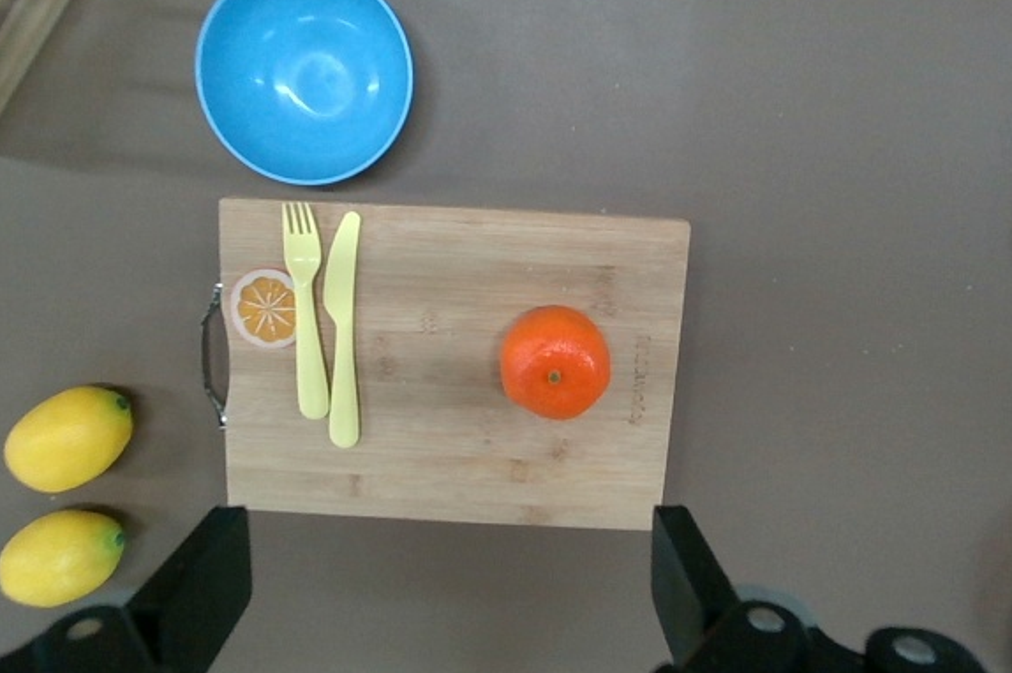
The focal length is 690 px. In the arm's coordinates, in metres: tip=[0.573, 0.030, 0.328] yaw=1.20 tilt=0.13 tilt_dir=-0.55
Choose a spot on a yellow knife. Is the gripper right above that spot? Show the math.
Yellow knife: at (342, 254)
Where the gripper would land: (491, 253)
Offset right in the image ≈ -0.104 m
Offset up in the image ≈ 0.002 m
Image right, in the arm's axes = (cos(yaw), sin(yaw)) = (cos(1.20), sin(1.20)) = (0.362, 0.932)
Image up, in the arm's axes = (-sin(yaw), cos(yaw)) = (-0.932, 0.362)
Move = offset right · image right + offset up · image up = -0.104 · (0.362, 0.932) + 0.002 · (-0.932, 0.362) = (-0.040, -0.096) m
Target = tip + move = (0.573, 0.030) + (-0.040, -0.096) = (0.533, -0.066) m
Distance to move = √((-0.040)² + (-0.096)²) = 0.104 m
Lined up (within 0.02 m)? 0.104 ≥ 0.02, so no
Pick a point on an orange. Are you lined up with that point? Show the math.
Orange: at (554, 362)
Where the gripper would land: (491, 253)
Offset right in the image ≈ 0.041 m
Offset up in the image ≈ -0.060 m
Image right, in the arm's axes = (cos(yaw), sin(yaw)) = (cos(1.20), sin(1.20)) = (0.362, 0.932)
Image up, in the arm's axes = (-sin(yaw), cos(yaw)) = (-0.932, 0.362)
Move = offset right · image right + offset up · image up = 0.041 · (0.362, 0.932) + (-0.060) · (-0.932, 0.362) = (0.071, 0.016) m
Target = tip + move = (0.573, 0.030) + (0.071, 0.016) = (0.644, 0.046) m
Distance to move = √(0.071² + 0.016²) = 0.073 m
Lined up (within 0.02 m)? 0.073 ≥ 0.02, so no
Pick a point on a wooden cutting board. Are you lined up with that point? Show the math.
Wooden cutting board: at (448, 450)
Where the gripper would land: (491, 253)
Offset right in the image ≈ -0.035 m
Offset up in the image ≈ -0.148 m
Image right, in the arm's axes = (cos(yaw), sin(yaw)) = (cos(1.20), sin(1.20)) = (0.362, 0.932)
Image up, in the arm's axes = (-sin(yaw), cos(yaw)) = (-0.932, 0.362)
Move = offset right · image right + offset up · image up = -0.035 · (0.362, 0.932) + (-0.148) · (-0.932, 0.362) = (0.125, -0.086) m
Target = tip + move = (0.573, 0.030) + (0.125, -0.086) = (0.698, -0.056) m
Distance to move = √(0.125² + (-0.086)²) = 0.152 m
Lined up (within 0.02 m)? 0.152 ≥ 0.02, so no
